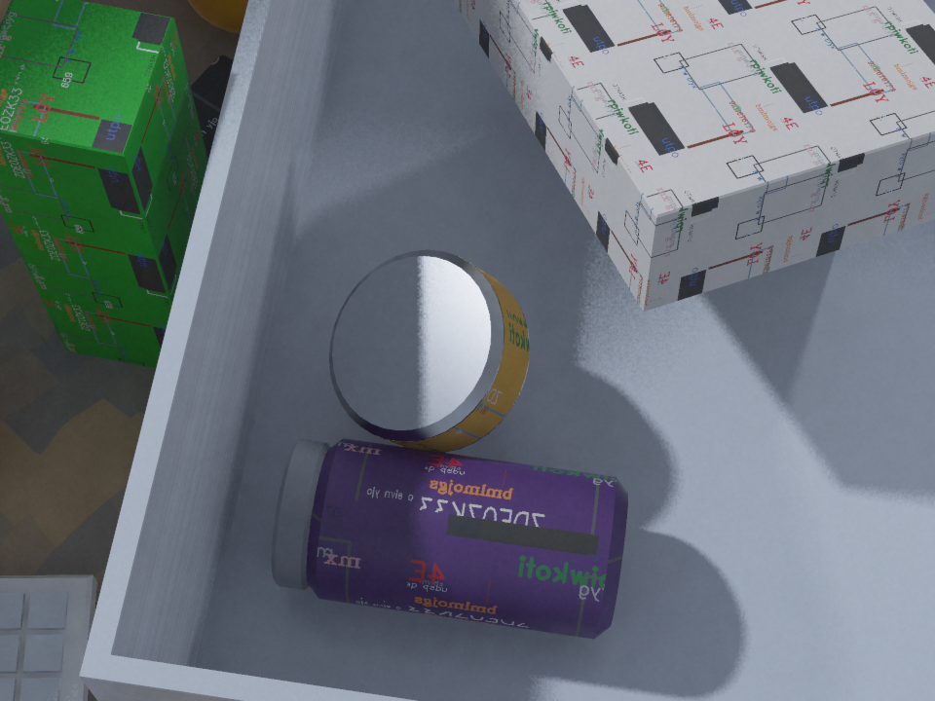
- What distance separates the jar @ x=451, y=535 from the spot at pixel x=417, y=95, in centimeters? A rough figure will do.
- approx. 27 cm
- What distance separates the jar @ x=451, y=535 from the camera, in centimeters? A rough figure will do.
- approx. 70 cm
- Distance, the can @ x=429, y=351 to the spot at pixel x=900, y=532, in centimeters? A rough figure will do.
- approx. 23 cm
- Let me know the depth of the can @ x=429, y=351. (in centimeters) A rough figure will do.
- approx. 73 cm
